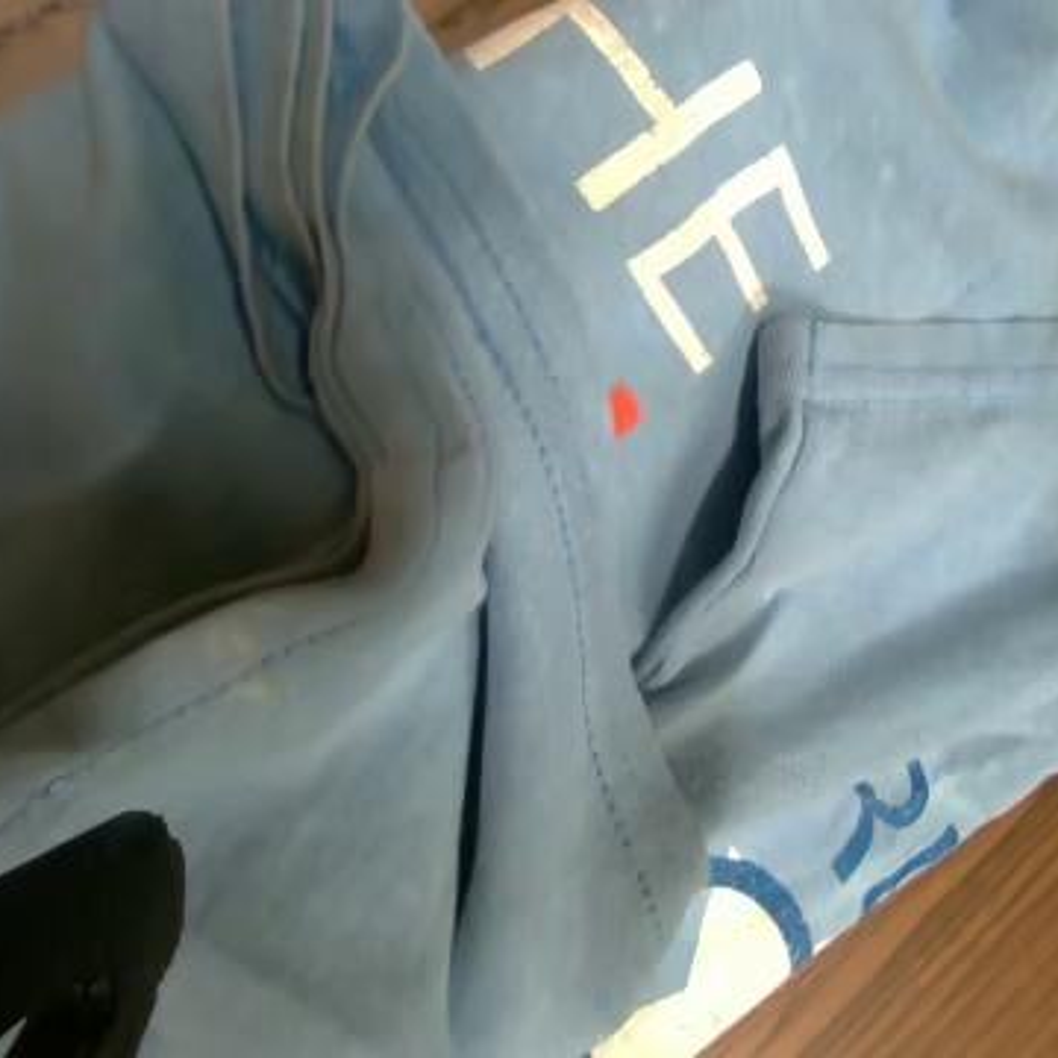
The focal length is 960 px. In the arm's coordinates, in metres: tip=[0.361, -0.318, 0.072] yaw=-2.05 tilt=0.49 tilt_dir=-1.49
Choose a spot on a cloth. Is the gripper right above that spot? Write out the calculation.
Cloth: at (551, 465)
Where the gripper would land: (482, 683)
Error right in the picture ~ 0.012 m
Error up in the picture ~ 0.032 m
Picture right, in the arm's axes = (cos(yaw), sin(yaw)) = (cos(-2.05), sin(-2.05)) = (-0.461, -0.887)
Picture up, in the arm's axes = (-sin(yaw), cos(yaw)) = (0.887, -0.461)
Move = error right * picture right + error up * picture up = 0.012 * (-0.461, -0.887) + 0.032 * (0.887, -0.461) = (0.023, -0.025) m
New position = tip + move = (0.361, -0.318) + (0.023, -0.025) = (0.384, -0.343) m
Distance to move = sqrt(0.023**2 + (-0.025)**2) = 0.034 m
Lined up (within 0.02 m)? 0.034 >= 0.02, so no
